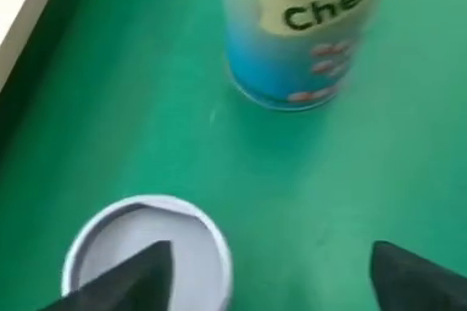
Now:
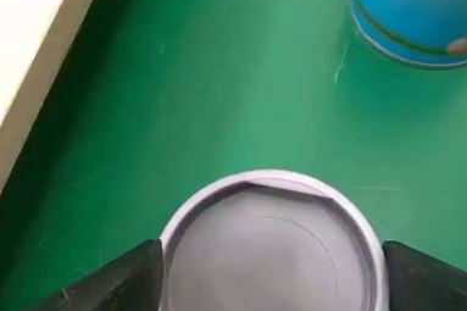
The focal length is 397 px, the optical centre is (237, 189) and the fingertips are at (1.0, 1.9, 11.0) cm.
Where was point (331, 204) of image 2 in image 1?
[198, 220]
